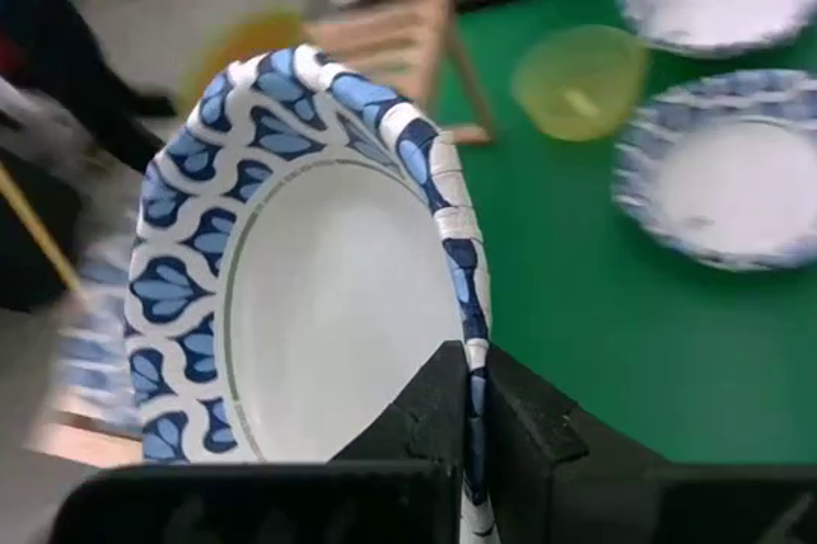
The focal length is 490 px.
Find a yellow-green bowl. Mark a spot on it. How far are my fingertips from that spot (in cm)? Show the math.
Where the fingertips would meet: at (470, 362), depth ≈ 11.0 cm
Yellow-green bowl: at (580, 73), depth ≈ 50.7 cm
Ahead = object depth − fingertip depth = 50.7 − 11.0 = 39.7 cm
Right of the fingertips ≈ 15.1 cm
Down from the fingertips ≈ -23.1 cm
Straight-line distance = √(ahead² + right² + down²) = √(39.7² + 15.1² + (-23.1)²) = 48.3 cm
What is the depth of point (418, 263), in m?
0.15
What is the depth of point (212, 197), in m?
0.18
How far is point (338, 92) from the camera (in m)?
0.13
